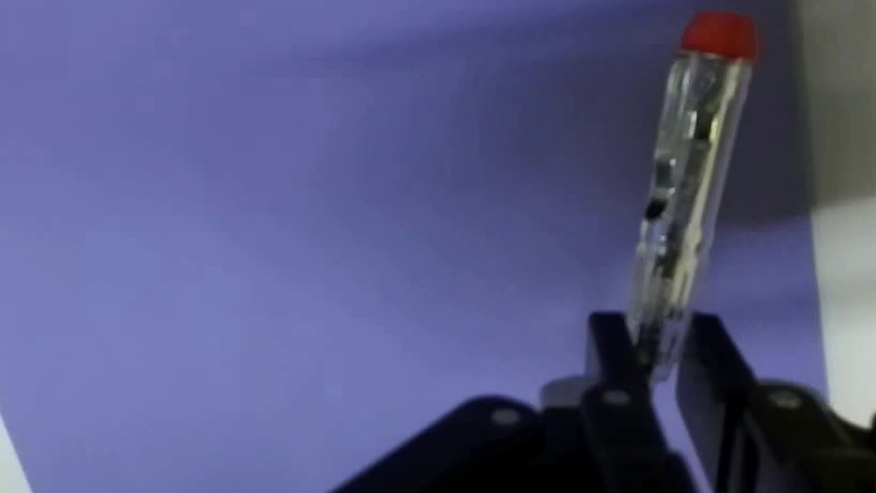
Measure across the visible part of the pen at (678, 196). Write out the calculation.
Real span ≈ 1.5 cm
Endpoints: (649, 189), (719, 206)
Apparent span = sqrt((719 - 649)^2 + (206 - 189)^2) = 72 px
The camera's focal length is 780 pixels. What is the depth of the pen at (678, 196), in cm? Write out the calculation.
Depth = focal length * real span / apparent span = 780 * 1.5 / 72 = 16.2 cm
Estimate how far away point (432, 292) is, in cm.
24.0
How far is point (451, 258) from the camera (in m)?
0.237
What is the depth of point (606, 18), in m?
0.220
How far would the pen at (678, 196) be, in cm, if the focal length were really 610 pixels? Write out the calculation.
Depth = focal length * real span / apparent span = 610 * 1.5 / 72 = 12.7 cm
